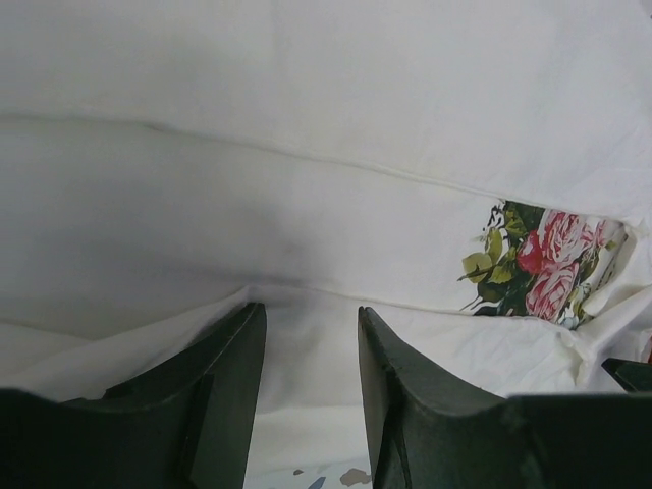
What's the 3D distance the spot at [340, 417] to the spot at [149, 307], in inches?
It's about 4.8 in.
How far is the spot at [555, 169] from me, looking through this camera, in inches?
Maybe 9.5 in.
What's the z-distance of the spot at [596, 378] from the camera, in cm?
I'd estimate 43.4 cm.
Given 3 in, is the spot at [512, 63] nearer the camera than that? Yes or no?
no
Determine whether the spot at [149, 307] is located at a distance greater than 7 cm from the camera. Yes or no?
yes
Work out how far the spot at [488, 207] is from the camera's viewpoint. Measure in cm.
That's 21.6 cm.
